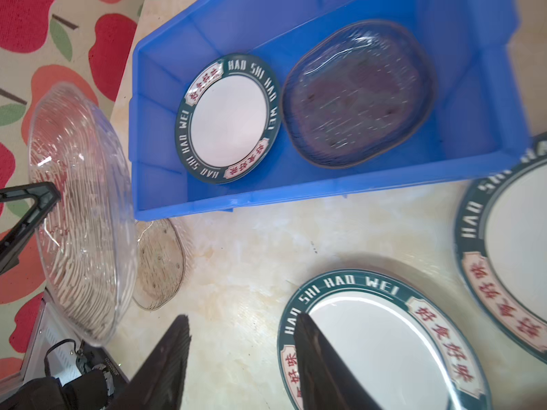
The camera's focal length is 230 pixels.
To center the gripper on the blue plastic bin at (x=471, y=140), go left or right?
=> I'm going with right.
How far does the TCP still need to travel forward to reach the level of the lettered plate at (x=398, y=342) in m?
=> Approx. 0.080 m.
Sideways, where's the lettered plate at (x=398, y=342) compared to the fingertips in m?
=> 0.159 m to the right to line up with the lettered plate at (x=398, y=342).
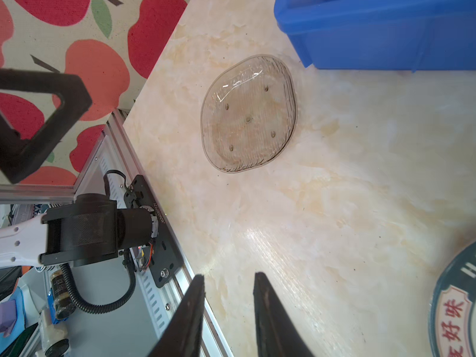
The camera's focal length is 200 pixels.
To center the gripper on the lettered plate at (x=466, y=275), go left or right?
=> I'm going with right.
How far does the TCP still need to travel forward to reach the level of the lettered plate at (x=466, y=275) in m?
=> Approx. 0.036 m.
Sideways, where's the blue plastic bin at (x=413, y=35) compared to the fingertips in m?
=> 0.143 m to the right to line up with the blue plastic bin at (x=413, y=35).
